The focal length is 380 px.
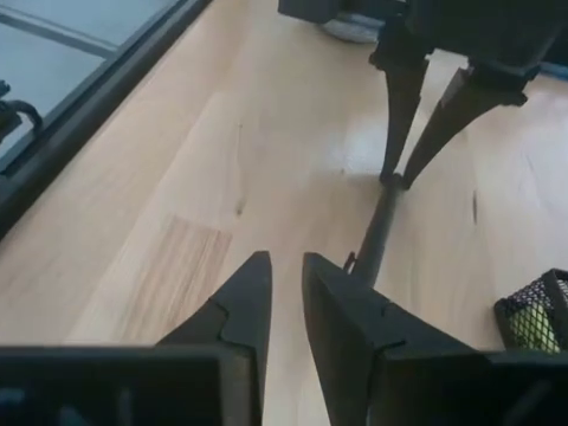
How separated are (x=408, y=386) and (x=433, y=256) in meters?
0.184

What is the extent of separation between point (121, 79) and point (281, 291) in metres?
0.173

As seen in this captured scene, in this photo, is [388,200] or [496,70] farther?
[388,200]

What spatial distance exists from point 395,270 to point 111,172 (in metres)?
0.159

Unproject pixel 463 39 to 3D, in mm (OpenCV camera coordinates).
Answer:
(68, -67, 154)

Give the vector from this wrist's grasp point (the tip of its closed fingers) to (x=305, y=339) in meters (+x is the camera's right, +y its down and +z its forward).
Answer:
(0.008, 0.037, 0.060)

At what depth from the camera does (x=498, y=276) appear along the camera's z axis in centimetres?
22.5

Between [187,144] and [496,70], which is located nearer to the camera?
[496,70]

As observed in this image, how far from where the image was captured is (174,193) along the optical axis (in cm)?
20.2

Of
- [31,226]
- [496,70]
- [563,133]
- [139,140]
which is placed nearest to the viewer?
[31,226]

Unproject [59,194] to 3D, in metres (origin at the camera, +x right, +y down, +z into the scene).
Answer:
(-0.112, -0.009, 0.183)

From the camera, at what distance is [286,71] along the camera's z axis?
0.305 metres

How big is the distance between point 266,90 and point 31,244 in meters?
0.187

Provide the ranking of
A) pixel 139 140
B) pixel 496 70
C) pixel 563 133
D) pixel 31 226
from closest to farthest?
pixel 31 226, pixel 496 70, pixel 139 140, pixel 563 133

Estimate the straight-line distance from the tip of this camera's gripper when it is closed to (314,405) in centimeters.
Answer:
7.3

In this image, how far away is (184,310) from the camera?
0.163 meters

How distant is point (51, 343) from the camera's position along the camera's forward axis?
0.140 metres

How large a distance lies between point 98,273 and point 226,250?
5.9 centimetres

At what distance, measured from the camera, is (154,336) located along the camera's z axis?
153mm

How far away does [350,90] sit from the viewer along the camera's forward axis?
12.20 inches

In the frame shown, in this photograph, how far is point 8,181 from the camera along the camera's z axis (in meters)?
0.170

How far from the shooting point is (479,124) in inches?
12.77

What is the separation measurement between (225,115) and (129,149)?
0.228 ft

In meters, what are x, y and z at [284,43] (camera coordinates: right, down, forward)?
(0.000, -0.146, 0.333)

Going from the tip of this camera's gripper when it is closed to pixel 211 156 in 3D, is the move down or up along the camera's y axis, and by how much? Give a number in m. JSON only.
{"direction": "up", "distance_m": 0.051}

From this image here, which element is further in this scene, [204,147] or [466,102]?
[204,147]

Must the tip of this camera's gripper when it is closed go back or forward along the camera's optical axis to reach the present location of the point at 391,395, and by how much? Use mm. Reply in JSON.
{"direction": "back", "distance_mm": 54}
